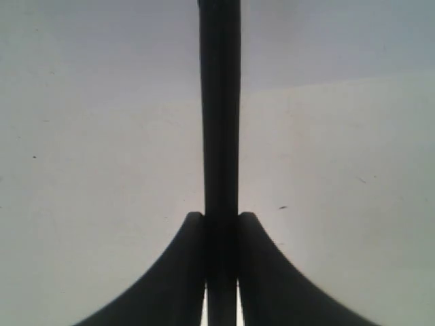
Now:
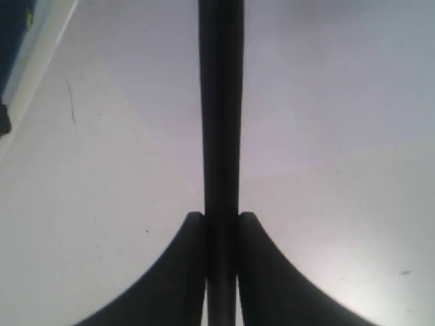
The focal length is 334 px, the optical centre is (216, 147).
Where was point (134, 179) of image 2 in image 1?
[25, 91]
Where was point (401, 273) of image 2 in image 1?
[278, 207]
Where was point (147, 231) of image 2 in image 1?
[34, 157]
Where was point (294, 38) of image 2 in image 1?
out of view
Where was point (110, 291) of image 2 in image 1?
out of view
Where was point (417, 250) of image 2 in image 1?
[294, 186]
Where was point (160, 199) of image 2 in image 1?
[54, 118]
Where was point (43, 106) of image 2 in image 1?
out of view
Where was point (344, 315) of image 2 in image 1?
on the gripper
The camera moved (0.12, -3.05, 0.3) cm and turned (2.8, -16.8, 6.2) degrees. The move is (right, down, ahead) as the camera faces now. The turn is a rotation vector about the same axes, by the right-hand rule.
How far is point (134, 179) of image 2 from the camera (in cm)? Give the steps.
Same point in image 1: (25, 91)
Lens distortion: small
Corrected for the turn = (25, 91) rotated by (-2.8, 16.8, -6.2) degrees = (136, 127)
Parallax in y = 127 - 179 = -52 px
Pixels from centre = 127 - 147 = -20 px
Depth = (focal length · move down - pixels from centre · move ahead) / parallax = (334 · (-3.05) - (-20) · 0.3) / (-52) = (-1018.7 - (-6)) / (-52) = -1012.7 / (-52) = 19.5 cm
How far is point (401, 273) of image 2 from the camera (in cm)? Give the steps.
Same point in image 1: (278, 207)
Lens distortion: small
Corrected for the turn = (278, 207) rotated by (-2.8, 16.8, -6.2) degrees = (398, 218)
Parallax in y = 218 - 273 = -55 px
Pixels from centre = 218 - 147 = 71 px
Depth = (focal length · move down - pixels from centre · move ahead) / parallax = (334 · (-3.05) - 71 · 0.3) / (-55) = (-1018.7 - 21.3) / (-55) = -1040 / (-55) = 18.9 cm
